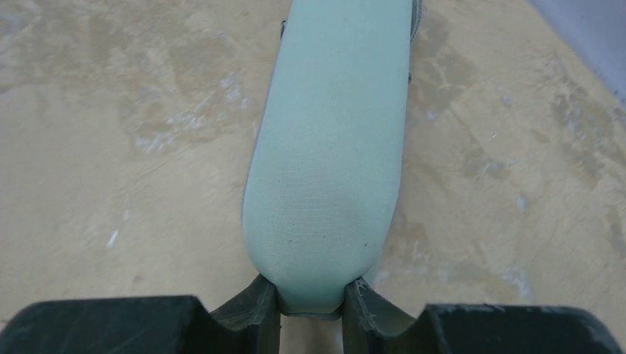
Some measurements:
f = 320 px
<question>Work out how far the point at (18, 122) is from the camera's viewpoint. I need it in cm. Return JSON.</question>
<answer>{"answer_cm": 18.9}</answer>
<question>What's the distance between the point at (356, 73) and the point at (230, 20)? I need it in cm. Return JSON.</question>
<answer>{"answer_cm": 13.4}</answer>
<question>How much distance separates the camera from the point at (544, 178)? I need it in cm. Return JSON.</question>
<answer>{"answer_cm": 20.0}</answer>
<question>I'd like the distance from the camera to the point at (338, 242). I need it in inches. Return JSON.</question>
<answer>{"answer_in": 4.3}</answer>
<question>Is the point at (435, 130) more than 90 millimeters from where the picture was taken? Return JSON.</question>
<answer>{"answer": true}</answer>
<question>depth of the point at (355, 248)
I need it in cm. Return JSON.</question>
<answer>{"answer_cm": 11.0}</answer>
